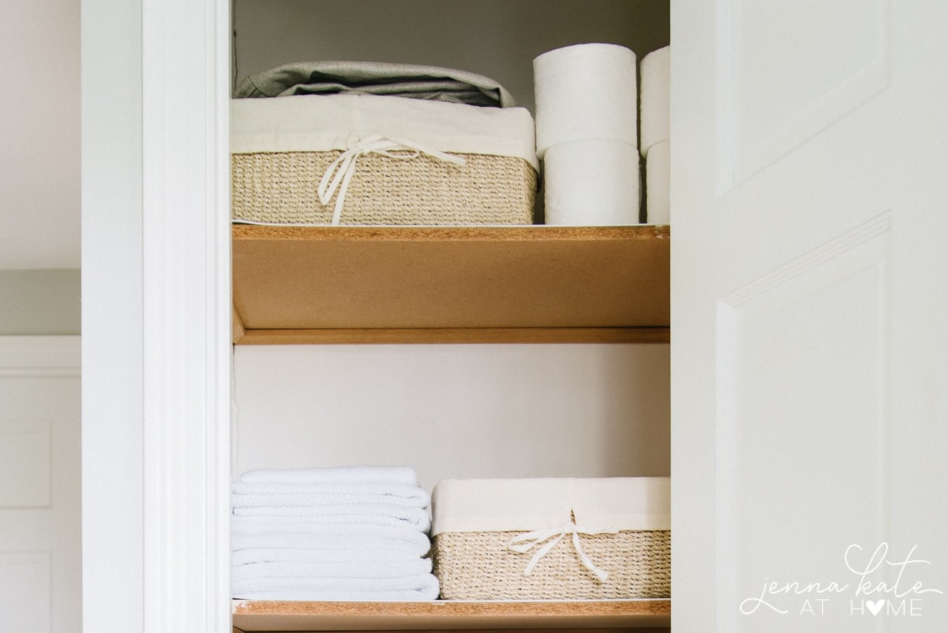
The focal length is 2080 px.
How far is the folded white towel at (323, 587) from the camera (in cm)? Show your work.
Edge pixels: (235, 587), (439, 587)
Actual size ≈ 24.2 cm
Size in the image = 439 − 235 = 204 px
Depth = focal length × actual size ÷ size in the image = 2080 × 24.2 ÷ 204 = 246.7 cm
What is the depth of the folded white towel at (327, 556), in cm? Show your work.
Edge pixels: (231, 559), (423, 554)
Actual size ≈ 22.7 cm
Size in the image = √((423 − 231)² + (559 − 554)²) = 192 px
Depth = focal length × actual size ÷ size in the image = 2080 × 22.7 ÷ 192 = 245.9 cm
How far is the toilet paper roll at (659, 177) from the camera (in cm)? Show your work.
Edge pixels: (657, 143), (657, 225)
Actual size ≈ 9.7 cm
Size in the image = 225 − 143 = 82 px
Depth = focal length × actual size ÷ size in the image = 2080 × 9.7 ÷ 82 = 246.0 cm
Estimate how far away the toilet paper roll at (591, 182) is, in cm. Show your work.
Edge pixels: (543, 182), (640, 182)
Actual size ≈ 11.4 cm
Size in the image = 640 − 543 = 97 px
Depth = focal length × actual size ÷ size in the image = 2080 × 11.4 ÷ 97 = 244.5 cm
